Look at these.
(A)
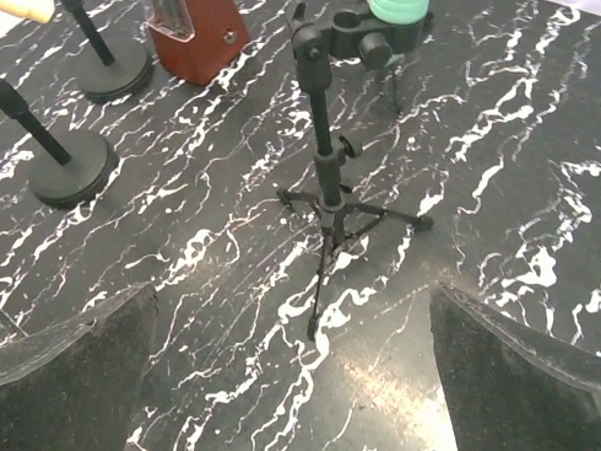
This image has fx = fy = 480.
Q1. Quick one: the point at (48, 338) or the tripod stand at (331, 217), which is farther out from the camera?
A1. The tripod stand at (331, 217)

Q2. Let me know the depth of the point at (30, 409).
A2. 0.079 meters

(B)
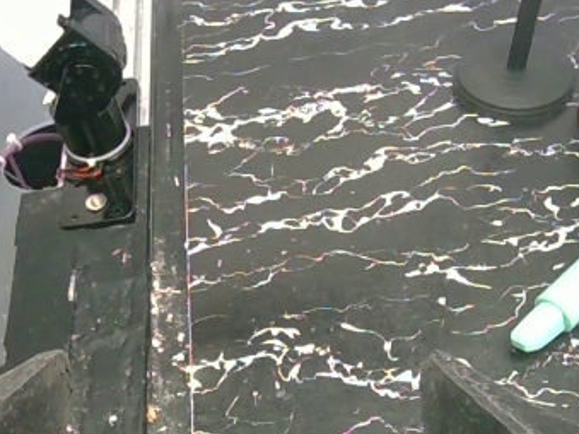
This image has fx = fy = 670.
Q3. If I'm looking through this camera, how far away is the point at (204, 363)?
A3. 0.498 meters

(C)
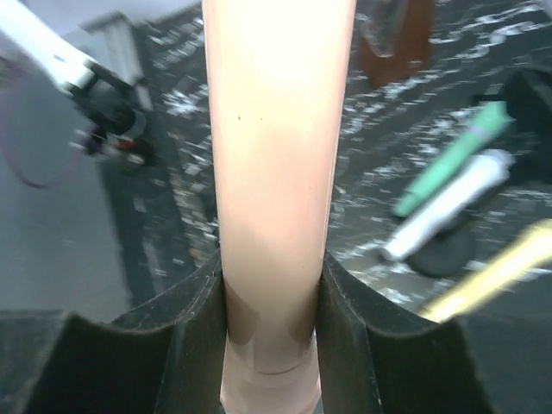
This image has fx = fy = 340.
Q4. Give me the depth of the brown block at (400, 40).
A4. 0.518 meters

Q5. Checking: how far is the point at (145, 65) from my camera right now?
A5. 0.698 meters

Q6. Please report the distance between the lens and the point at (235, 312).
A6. 0.108 meters

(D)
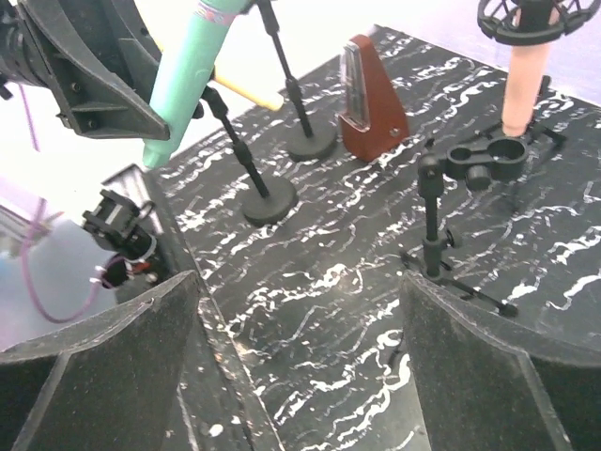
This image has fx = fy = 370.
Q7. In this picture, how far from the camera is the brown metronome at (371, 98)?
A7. 0.610 meters

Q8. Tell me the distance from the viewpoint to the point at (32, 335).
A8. 0.683 meters

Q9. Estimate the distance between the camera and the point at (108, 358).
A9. 0.079 meters

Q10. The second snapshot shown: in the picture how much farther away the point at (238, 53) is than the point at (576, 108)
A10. 0.101 meters

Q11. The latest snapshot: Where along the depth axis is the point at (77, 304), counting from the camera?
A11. 0.694 meters

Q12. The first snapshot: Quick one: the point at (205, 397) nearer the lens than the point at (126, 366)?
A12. No

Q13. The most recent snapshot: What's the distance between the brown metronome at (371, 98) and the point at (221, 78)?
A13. 0.246 meters

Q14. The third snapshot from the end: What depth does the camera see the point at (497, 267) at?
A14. 0.531 meters

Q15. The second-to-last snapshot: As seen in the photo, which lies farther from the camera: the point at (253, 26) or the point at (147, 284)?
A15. The point at (147, 284)

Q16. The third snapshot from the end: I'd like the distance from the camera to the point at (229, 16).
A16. 0.785 meters

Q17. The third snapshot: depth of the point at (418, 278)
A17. 0.484 meters

